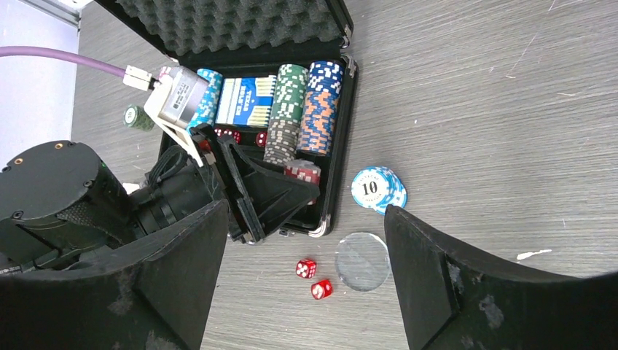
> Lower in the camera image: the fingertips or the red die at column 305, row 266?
the red die at column 305, row 266
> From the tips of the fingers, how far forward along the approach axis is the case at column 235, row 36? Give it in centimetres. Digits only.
30.7
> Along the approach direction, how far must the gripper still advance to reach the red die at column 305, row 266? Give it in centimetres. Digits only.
6.9
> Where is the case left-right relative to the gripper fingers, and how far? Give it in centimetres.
left 9.4
